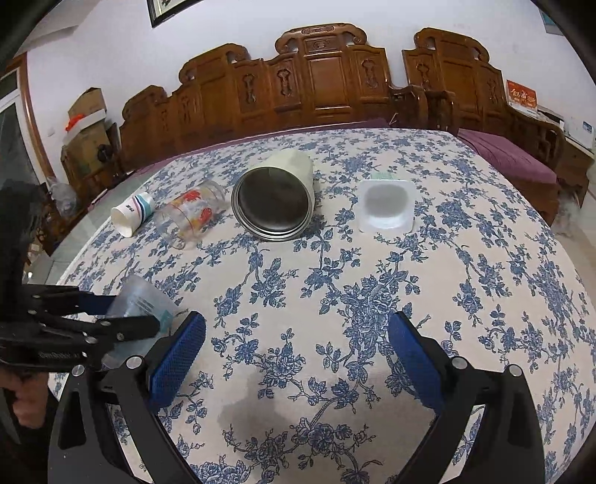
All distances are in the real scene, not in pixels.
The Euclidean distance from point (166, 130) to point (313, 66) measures 112 cm.
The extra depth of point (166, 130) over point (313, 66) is 34 cm.
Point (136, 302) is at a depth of 15 cm.
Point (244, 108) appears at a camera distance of 118 cm.
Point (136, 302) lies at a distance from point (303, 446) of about 16 cm.
